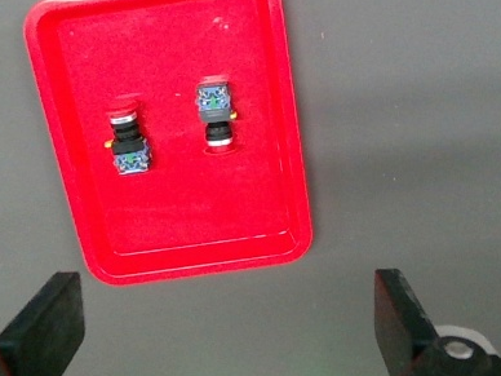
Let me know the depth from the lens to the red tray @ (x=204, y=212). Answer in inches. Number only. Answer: 23.2
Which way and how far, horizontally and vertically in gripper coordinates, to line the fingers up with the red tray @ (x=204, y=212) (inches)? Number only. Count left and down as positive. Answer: +2.3, +3.6
